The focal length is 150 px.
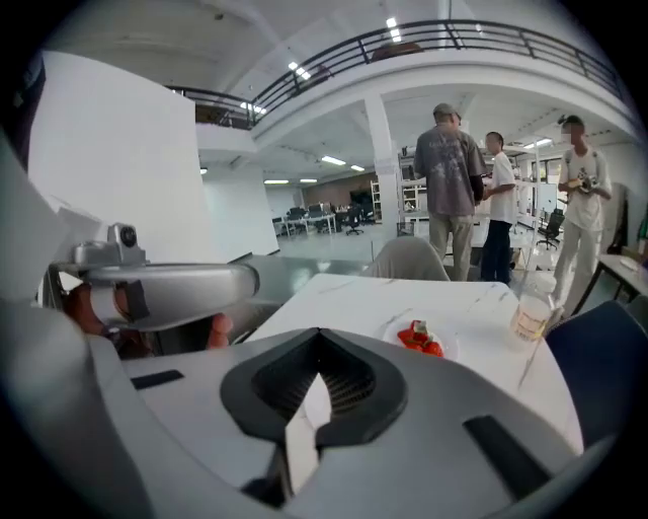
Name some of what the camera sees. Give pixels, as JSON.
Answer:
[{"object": "small bottle", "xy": [530, 314]}]

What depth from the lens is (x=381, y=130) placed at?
1.536 m

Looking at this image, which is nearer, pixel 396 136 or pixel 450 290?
pixel 450 290

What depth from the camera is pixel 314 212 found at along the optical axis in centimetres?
598.2

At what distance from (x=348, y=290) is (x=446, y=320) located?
0.294 m

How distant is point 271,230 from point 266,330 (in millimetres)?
4801

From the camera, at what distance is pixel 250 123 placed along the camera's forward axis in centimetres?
260.6

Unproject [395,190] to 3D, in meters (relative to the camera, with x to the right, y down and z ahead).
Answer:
(0.930, -0.867, 1.780)

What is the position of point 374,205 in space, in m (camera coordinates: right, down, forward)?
(2.061, -2.110, 5.879)

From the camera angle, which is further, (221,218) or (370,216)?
(370,216)

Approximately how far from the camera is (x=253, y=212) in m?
4.176

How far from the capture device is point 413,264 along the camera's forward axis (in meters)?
0.699

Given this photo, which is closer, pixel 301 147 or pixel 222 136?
pixel 222 136

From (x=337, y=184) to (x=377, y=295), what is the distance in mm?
6438

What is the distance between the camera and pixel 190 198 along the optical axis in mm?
807

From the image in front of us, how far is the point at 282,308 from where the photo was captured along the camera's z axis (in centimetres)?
45.8

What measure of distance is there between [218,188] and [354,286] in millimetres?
4251

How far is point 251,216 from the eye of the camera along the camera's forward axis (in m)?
4.122
